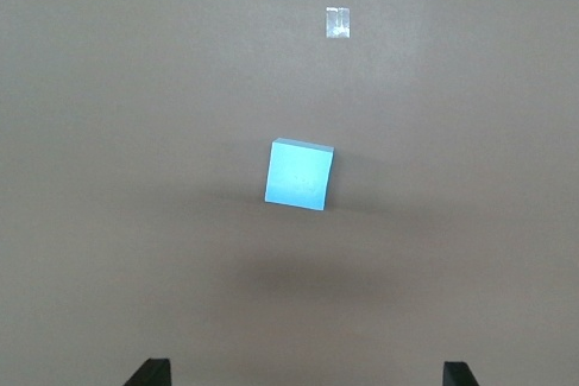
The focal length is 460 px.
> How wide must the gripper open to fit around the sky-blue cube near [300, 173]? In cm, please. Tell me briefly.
Width-wise, the sky-blue cube near [300, 173] comes in at 6.0 cm.
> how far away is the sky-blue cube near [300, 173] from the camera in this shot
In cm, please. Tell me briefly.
Measured from the camera, the sky-blue cube near [300, 173] is 45.6 cm away.
